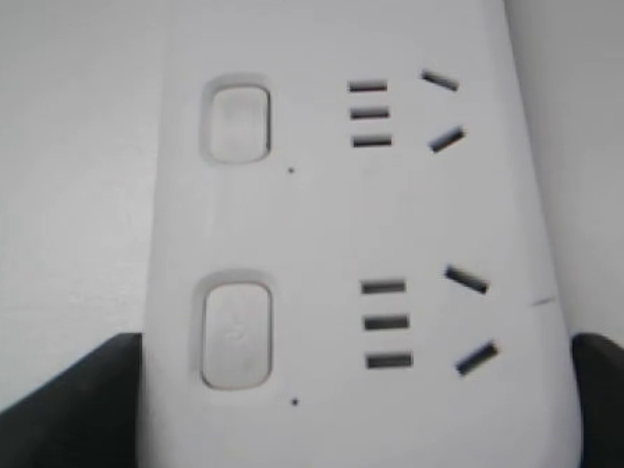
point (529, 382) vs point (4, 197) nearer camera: Point (529, 382).
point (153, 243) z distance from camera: 12.2 centimeters.
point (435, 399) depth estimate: 10.5 centimeters.
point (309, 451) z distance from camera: 10.3 centimeters.
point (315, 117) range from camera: 12.7 centimeters.
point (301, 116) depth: 12.7 centimeters.
